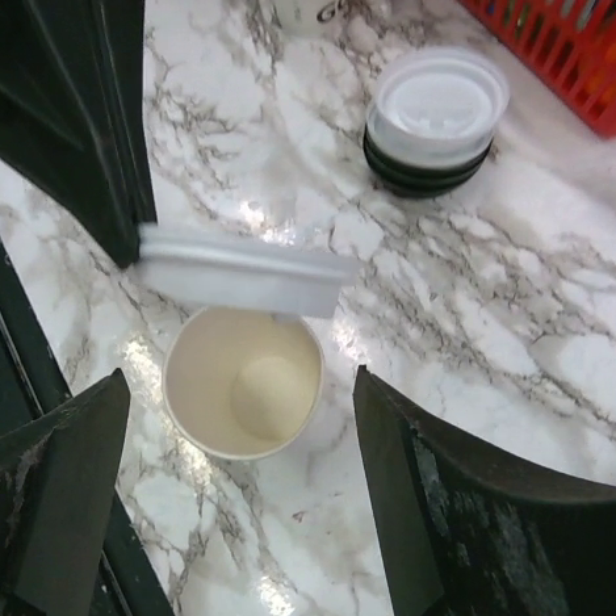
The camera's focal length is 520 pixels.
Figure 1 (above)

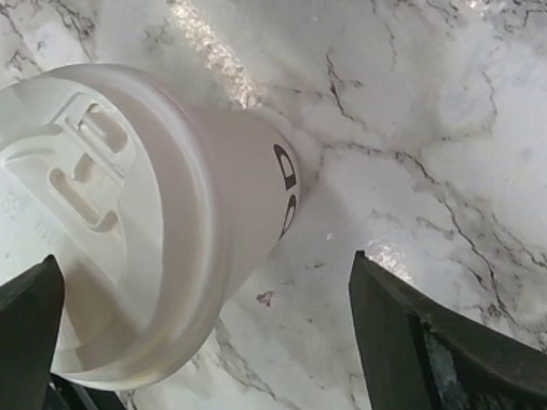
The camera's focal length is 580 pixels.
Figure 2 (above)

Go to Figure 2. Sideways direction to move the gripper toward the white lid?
left
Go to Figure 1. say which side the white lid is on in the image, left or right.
left
